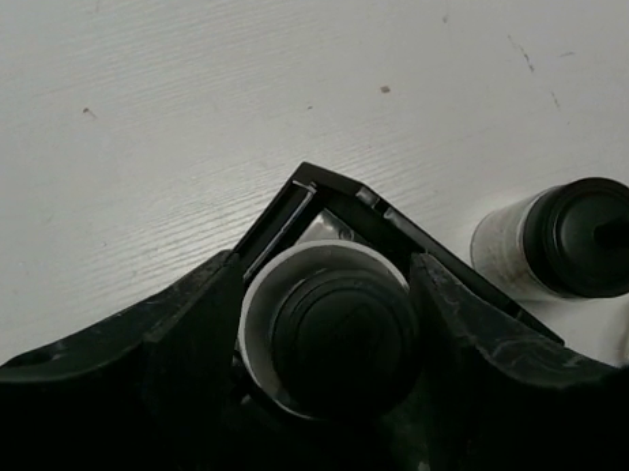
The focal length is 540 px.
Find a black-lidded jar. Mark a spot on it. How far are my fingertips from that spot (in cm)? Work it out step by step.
Where the fingertips would meet: at (324, 262), depth ≈ 14.9 cm
Black-lidded jar: at (579, 241), depth ≈ 26.1 cm
Forward = object depth - fingertip depth = 26.1 - 14.9 = 11.2 cm
Right of the fingertips ≈ 12.1 cm
Down from the fingertips ≈ 0.2 cm
Straight-line distance = √(forward² + right² + down²) = √(11.2² + 12.1² + 0.2²) = 16.5 cm
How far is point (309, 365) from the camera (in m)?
0.129
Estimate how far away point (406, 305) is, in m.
0.135
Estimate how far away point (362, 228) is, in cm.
32.9
